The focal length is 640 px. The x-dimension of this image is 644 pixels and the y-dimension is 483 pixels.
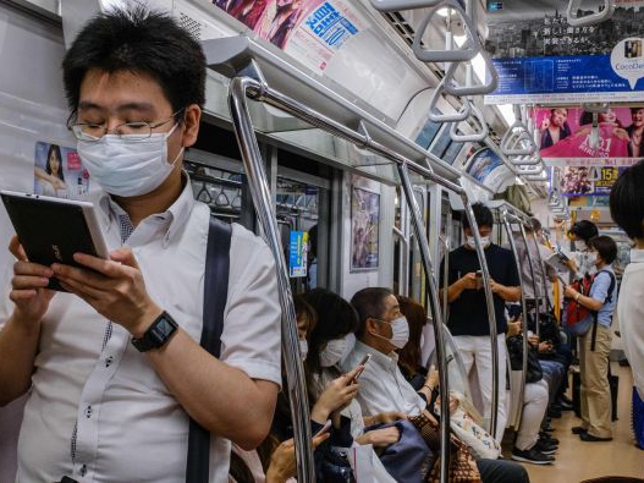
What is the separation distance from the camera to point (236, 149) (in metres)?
3.47

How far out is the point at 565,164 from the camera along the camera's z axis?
7.41 meters

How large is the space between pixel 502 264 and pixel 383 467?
306 cm

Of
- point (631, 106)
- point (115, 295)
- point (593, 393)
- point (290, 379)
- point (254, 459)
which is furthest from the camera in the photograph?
point (631, 106)

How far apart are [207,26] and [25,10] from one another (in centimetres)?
99

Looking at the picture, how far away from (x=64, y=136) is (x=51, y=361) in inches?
37.0

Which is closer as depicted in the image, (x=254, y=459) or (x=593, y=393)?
(x=254, y=459)

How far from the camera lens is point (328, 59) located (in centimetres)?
404

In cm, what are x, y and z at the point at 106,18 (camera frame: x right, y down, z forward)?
(-47, -49, 140)

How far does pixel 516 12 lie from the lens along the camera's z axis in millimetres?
4039

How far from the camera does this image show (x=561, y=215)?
15.3 meters

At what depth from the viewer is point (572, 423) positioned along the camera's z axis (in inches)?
262

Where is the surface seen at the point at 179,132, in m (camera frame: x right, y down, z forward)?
(-0.32, -0.24, 1.42)

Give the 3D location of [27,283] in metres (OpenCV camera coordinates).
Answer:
(-0.53, 0.08, 1.16)

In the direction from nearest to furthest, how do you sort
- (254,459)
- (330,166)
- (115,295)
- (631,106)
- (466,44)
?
(115,295) → (254,459) → (466,44) → (330,166) → (631,106)

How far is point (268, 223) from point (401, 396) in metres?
1.77

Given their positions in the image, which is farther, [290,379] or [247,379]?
[290,379]

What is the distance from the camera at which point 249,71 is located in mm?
2066

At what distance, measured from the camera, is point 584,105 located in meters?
6.87

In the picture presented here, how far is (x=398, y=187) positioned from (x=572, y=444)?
2.86 m

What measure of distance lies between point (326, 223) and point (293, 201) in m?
0.49

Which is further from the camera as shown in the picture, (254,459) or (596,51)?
(596,51)

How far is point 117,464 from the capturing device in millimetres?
1235
